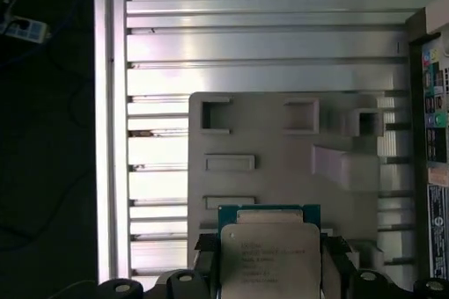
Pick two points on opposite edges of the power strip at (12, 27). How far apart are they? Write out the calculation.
True size ≈ 7.2 cm
Edges: (10, 36), (15, 16)
Size in pixels = √((15 − 10)² + (36 − 16)²) = 21 px
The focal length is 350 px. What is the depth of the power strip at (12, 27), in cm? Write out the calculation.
Distance = focal length × true size ÷ size in pixels = 350 × 7.2 ÷ 21 = 120.0 cm
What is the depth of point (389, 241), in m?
0.406
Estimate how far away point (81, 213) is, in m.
1.185
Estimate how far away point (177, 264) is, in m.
0.396
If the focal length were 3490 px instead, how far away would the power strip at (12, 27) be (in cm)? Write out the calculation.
Distance = focal length × true size ÷ size in pixels = 3490 × 7.2 ÷ 21 = 1196.6 cm
